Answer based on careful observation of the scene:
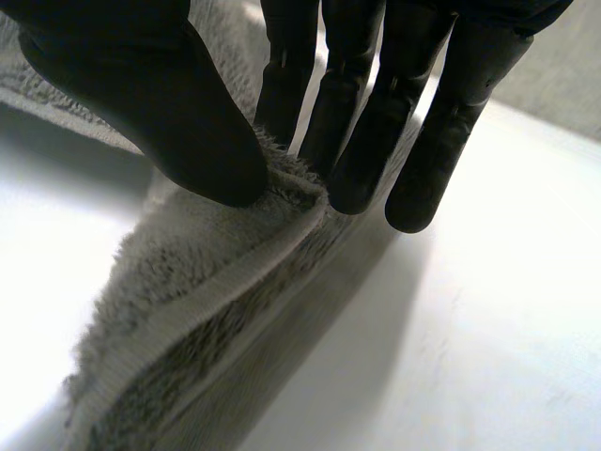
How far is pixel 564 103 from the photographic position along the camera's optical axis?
53.5cm

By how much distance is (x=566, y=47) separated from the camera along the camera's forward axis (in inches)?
19.99

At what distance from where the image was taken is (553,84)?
0.532 meters

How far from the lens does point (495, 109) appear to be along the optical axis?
0.527m

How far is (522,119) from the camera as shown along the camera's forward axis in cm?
52.0

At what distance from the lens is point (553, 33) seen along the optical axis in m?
0.508

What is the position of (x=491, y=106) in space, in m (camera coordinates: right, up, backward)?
(0.281, 0.167, -0.531)

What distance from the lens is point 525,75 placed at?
21.36 inches

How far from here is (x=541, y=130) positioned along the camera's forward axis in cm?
50.8
